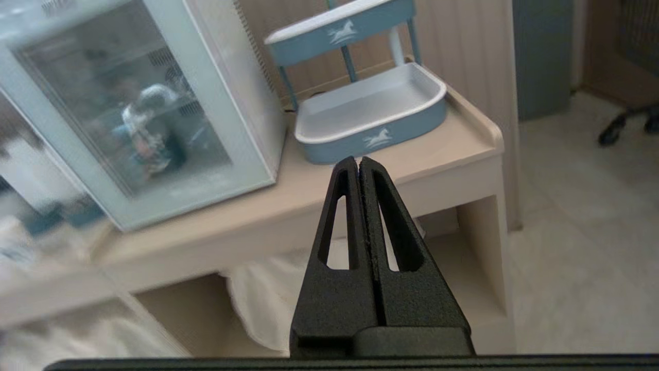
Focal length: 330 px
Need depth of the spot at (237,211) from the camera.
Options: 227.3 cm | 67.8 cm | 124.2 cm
67.8 cm
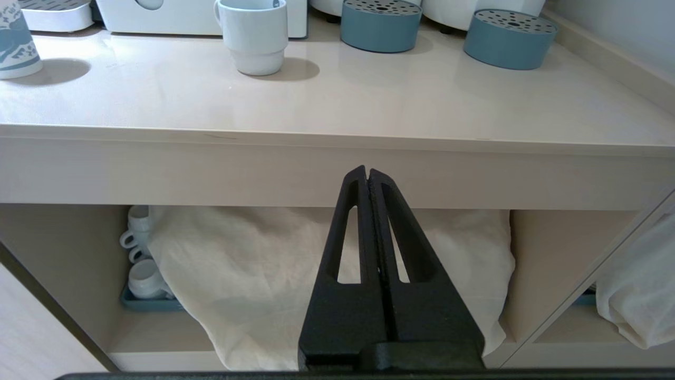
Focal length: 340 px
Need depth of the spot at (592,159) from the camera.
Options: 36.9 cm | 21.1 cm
36.9 cm
